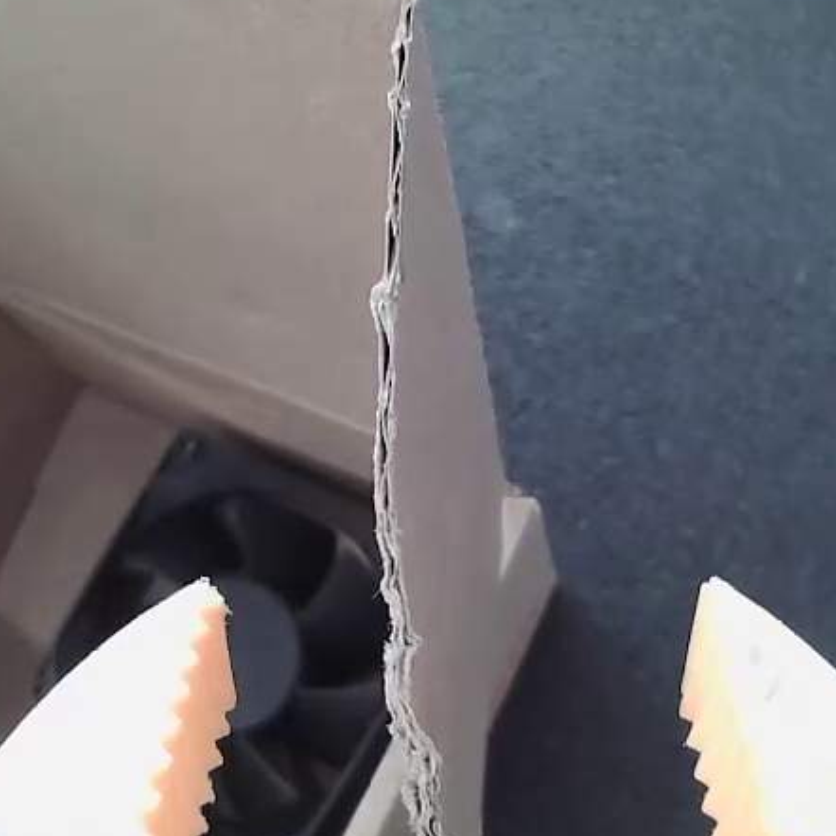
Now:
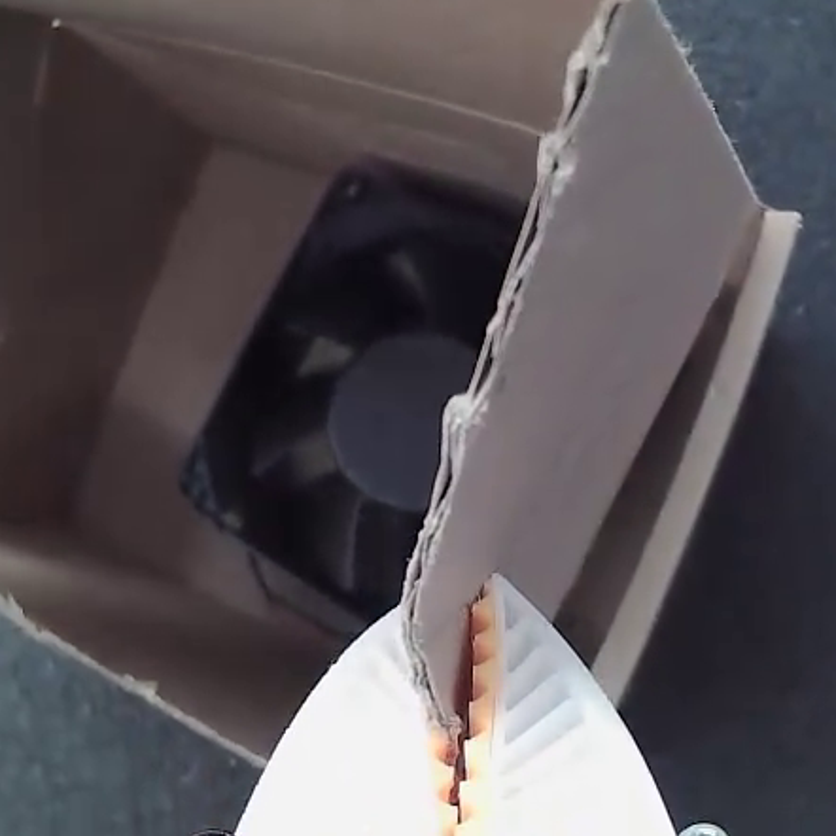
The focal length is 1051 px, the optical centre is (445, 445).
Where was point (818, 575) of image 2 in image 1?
[600, 766]
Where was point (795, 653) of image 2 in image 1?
[581, 835]
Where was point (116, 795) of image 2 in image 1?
out of view
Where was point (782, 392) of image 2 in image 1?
[562, 604]
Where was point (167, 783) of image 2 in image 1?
out of view
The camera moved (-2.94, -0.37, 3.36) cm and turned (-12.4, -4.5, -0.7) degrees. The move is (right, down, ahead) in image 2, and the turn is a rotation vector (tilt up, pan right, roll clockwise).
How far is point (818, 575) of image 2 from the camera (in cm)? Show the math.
Same point in image 1: (600, 766)
Lens distortion: too large to triangulate
Depth by eye ~ 24.1 cm
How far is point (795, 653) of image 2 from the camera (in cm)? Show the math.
Same point in image 1: (581, 835)
Lens distortion: too large to triangulate
Depth by eye ~ 24.0 cm
